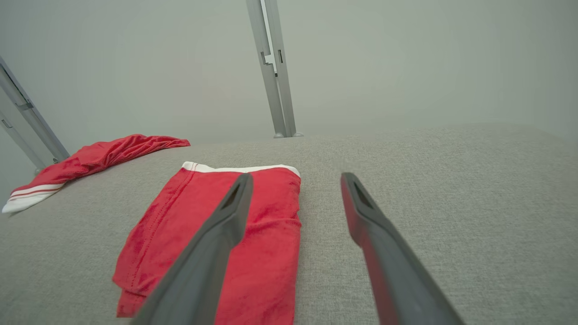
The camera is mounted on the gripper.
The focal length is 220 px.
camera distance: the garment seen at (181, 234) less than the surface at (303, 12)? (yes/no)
yes
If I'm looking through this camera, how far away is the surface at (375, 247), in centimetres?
7.0 centimetres
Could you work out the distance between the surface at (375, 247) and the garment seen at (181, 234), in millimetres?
186 millimetres
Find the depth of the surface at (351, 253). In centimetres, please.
21.0 centimetres
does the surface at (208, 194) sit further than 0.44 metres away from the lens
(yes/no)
no
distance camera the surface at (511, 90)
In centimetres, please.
60.5 centimetres
